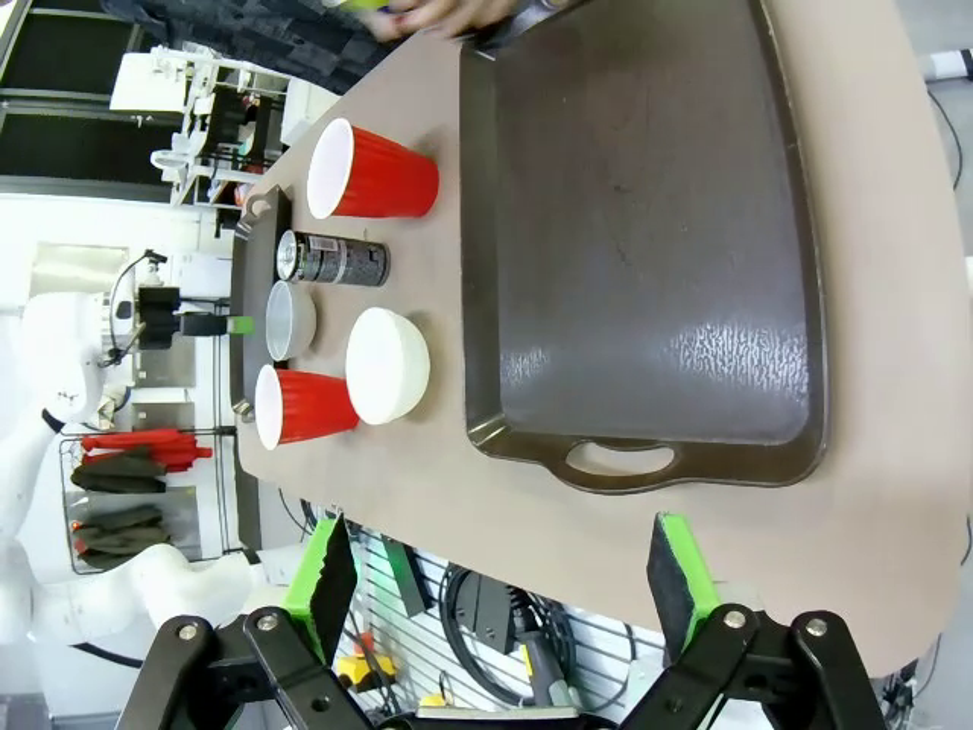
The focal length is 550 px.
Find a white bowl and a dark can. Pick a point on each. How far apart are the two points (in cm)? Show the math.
White bowl: pixel (386, 358), depth ≈ 52.3 cm
Dark can: pixel (329, 259), depth ≈ 54.7 cm
Difference in the image plane ≈ 12.4 cm
Depth difference = 54.7 - 52.3 = 2.4 cm
Total distance = sqrt(difference in the image plane^2 + depth difference^2) = sqrt(12.4^2 + 2.4^2) = 12.6 cm
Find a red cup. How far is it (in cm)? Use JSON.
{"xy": [362, 175], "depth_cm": 45.9}
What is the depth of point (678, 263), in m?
0.328
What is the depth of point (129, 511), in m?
3.558
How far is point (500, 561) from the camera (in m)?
0.460
